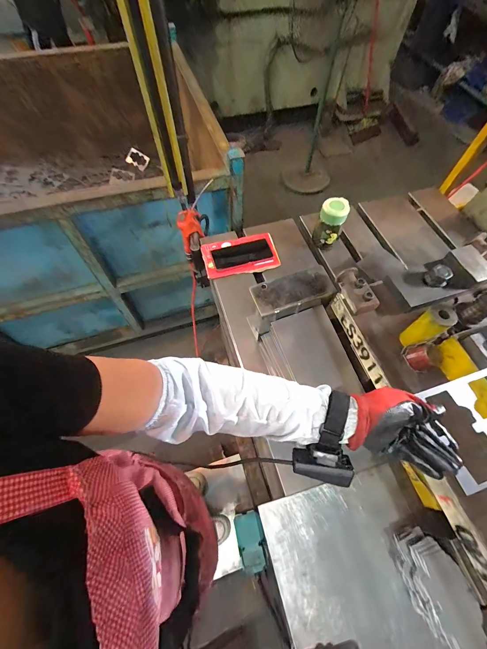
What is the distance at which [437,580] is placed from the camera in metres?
0.41

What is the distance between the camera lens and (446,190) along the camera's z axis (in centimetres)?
103.7

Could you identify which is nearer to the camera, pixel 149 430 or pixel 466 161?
pixel 149 430

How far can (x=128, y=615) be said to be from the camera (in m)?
0.20

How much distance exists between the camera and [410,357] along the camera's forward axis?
0.47 metres

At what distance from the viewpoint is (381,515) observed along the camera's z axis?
0.49 metres

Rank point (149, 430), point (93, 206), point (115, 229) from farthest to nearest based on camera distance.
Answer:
point (115, 229) > point (93, 206) > point (149, 430)

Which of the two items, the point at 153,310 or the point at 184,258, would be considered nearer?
the point at 184,258

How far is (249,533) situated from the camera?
3.441 ft

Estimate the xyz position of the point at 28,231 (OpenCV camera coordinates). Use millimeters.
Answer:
(-689, -300, 894)

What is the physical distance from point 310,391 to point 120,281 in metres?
1.13

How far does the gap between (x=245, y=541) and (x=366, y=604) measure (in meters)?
0.73

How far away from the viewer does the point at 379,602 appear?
1.448ft

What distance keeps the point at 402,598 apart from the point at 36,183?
83.45 inches

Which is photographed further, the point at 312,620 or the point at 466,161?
the point at 466,161

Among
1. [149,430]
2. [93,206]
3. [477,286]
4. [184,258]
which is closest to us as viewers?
[149,430]

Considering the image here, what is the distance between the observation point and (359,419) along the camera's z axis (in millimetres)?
327

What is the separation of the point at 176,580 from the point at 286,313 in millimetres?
456

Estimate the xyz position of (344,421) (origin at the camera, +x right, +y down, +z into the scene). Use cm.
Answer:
(11.9, 11.5, 33.0)

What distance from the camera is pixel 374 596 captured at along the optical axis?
1.461ft

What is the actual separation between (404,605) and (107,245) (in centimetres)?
126.1

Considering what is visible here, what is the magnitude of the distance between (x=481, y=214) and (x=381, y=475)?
82.5 centimetres

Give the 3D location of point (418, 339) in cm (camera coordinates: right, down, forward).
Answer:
(29.6, 2.6, 47.2)
